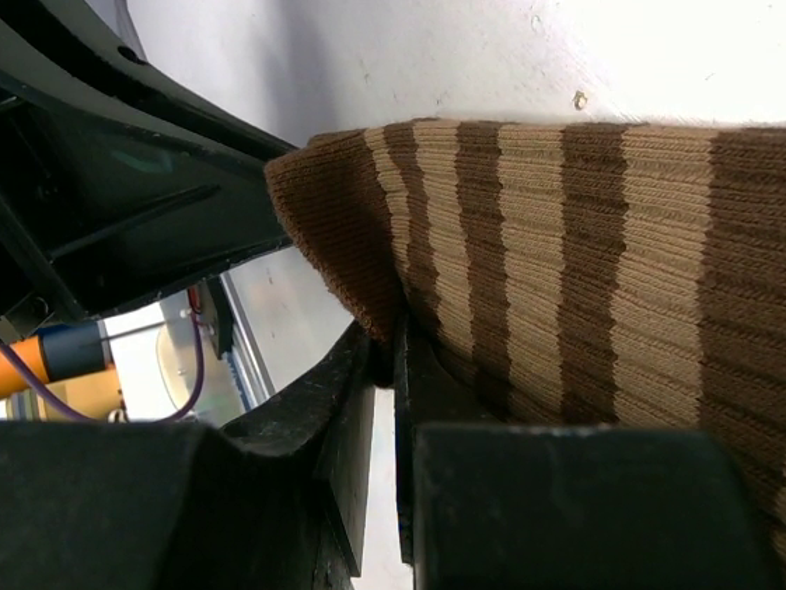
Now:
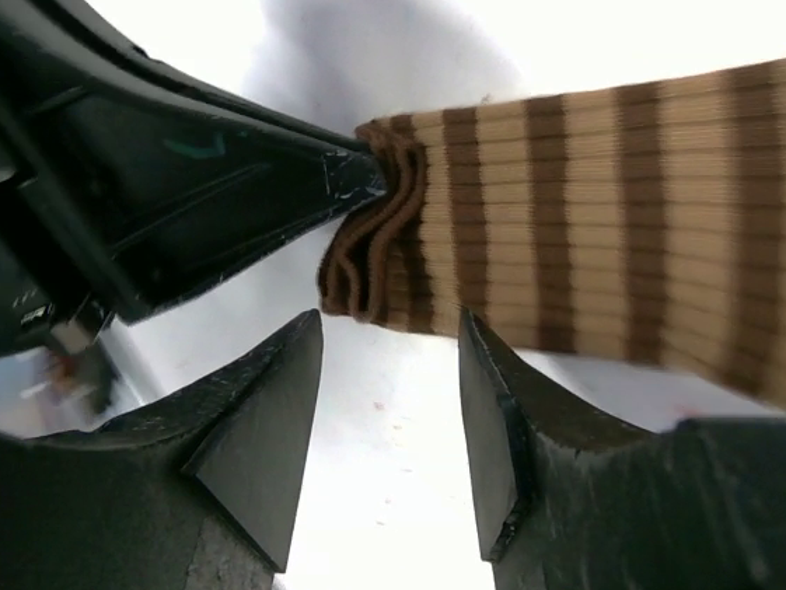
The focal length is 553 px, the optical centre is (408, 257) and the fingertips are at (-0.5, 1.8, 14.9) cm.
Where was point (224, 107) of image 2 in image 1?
[181, 120]
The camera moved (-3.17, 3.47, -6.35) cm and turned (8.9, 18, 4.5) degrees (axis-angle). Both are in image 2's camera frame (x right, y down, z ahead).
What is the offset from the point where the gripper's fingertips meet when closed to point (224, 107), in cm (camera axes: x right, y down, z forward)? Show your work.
Same point in image 1: (181, 120)
Lens distortion: small
Corrected for the turn = (181, 120) rotated by (-8.9, -18, -4.5) degrees = (-60, 219)
Parallax in x = -60 - 224 = -284 px
Pixels from centre = -60 - 408 = -468 px
Depth = (focal length * move right - pixels from centre * move ahead) / parallax = (553 * (-3.17) - (-468) * (-6.35)) / (-284) = (-1753.01 - 2971.8) / (-284) = -4724.81 / (-284) = 16.6 cm
Right of the camera = (x - centre x) * depth / focal length = (224 - 408) * 16.6 / 553 = -5.5 cm
Down from the camera = (y - centre y) * depth / focal length = (107 - 257) * 16.6 / 553 = -4.5 cm
From the fingertips = (right, down, depth) - fingertips = (-5.5, -4.5, 16.6) - (-0.5, 1.8, 14.9) = (-5.0, -6.3, 1.7) cm
Between the fingers? no
